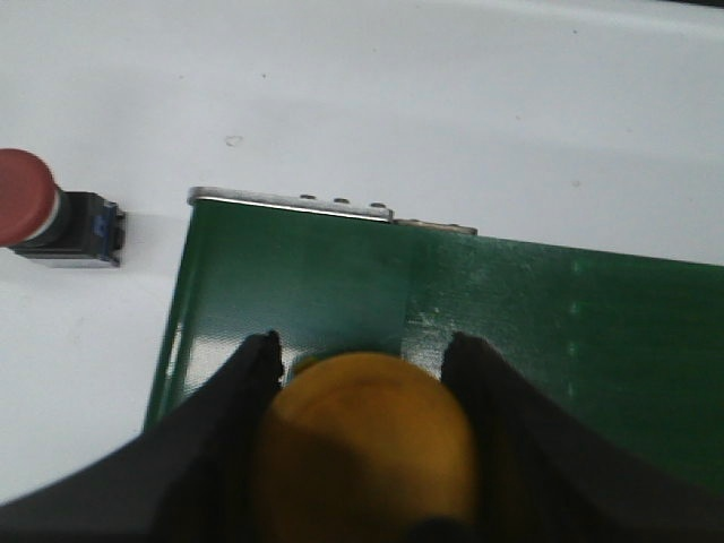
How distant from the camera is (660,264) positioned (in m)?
0.210

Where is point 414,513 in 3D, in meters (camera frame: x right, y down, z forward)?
(0.009, 0.044, 0.092)

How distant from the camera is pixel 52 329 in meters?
0.266

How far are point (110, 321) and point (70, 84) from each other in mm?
131

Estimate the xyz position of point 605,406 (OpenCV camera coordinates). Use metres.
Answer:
(0.086, 0.057, 0.199)

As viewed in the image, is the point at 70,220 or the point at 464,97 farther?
the point at 464,97

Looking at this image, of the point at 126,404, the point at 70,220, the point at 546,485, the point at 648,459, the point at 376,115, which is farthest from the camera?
the point at 376,115

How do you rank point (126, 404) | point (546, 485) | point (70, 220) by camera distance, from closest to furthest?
point (546, 485)
point (70, 220)
point (126, 404)

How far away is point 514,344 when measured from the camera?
0.203 m

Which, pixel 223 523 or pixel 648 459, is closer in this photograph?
pixel 223 523

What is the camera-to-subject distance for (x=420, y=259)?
209 mm

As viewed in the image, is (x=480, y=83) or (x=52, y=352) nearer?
(x=52, y=352)

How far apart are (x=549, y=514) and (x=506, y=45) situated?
0.281 meters

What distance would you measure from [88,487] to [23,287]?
24.2cm

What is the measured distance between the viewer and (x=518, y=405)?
0.300 feet

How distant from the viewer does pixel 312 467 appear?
95mm

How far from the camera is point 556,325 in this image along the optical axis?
8.06 inches

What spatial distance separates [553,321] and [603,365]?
23 mm

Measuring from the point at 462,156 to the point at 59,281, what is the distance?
21.1cm

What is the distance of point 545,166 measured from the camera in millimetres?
291

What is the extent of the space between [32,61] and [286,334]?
0.223m

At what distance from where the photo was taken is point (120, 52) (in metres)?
0.303

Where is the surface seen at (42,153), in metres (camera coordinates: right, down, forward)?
(-0.165, -0.048, 0.288)
